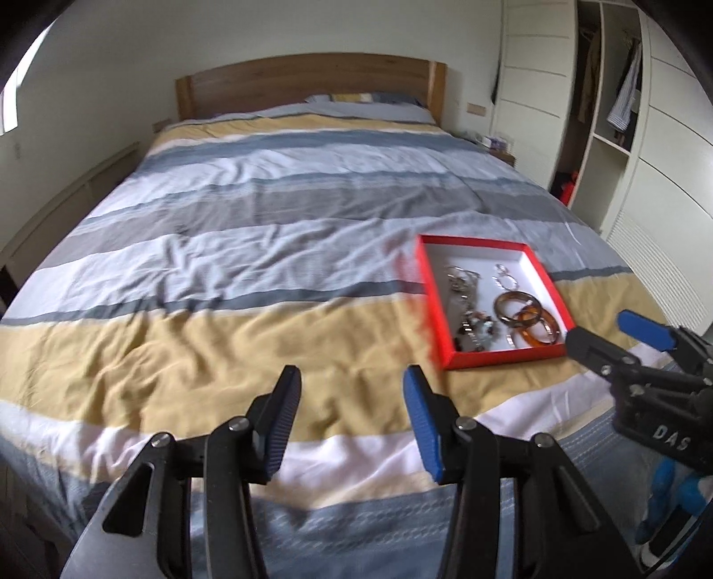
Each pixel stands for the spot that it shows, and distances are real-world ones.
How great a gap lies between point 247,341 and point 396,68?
1.952 metres

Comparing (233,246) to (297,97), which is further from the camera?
(297,97)

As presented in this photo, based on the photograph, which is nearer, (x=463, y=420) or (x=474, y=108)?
(x=463, y=420)

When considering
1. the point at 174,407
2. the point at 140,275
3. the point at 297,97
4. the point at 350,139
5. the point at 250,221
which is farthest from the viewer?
the point at 297,97

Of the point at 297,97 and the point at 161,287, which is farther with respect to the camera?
the point at 297,97

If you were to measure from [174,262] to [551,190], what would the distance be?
6.355ft

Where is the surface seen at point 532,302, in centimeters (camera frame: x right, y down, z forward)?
(25.9, 0.3, 33.5)

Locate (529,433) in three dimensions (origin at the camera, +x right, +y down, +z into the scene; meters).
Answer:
(0.181, 0.137, 0.214)

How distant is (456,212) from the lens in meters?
0.526

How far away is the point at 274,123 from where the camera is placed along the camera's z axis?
117.4 centimetres

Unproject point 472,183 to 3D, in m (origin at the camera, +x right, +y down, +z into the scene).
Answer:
(0.339, -0.332, 0.676)

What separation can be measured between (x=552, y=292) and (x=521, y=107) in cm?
187.2

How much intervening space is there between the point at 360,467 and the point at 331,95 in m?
1.890

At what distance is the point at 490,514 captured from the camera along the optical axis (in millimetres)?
41

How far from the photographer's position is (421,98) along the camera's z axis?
1.497 meters

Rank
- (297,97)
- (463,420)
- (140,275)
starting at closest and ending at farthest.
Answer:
1. (463,420)
2. (140,275)
3. (297,97)

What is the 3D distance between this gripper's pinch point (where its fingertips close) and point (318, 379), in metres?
0.138

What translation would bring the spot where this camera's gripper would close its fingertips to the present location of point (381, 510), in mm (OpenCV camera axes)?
(23, 132, 39)

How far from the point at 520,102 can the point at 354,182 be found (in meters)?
1.752

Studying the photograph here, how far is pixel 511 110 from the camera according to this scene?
1404mm

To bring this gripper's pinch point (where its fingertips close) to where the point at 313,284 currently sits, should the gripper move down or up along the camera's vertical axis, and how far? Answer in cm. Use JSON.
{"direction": "up", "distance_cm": 5.6}

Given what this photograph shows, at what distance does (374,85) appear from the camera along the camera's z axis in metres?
1.411

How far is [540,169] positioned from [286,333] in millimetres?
1865

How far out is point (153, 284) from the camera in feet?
1.139

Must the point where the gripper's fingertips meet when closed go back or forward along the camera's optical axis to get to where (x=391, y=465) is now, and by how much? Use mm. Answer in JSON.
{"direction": "forward", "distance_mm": 76}

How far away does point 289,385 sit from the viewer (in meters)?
0.101
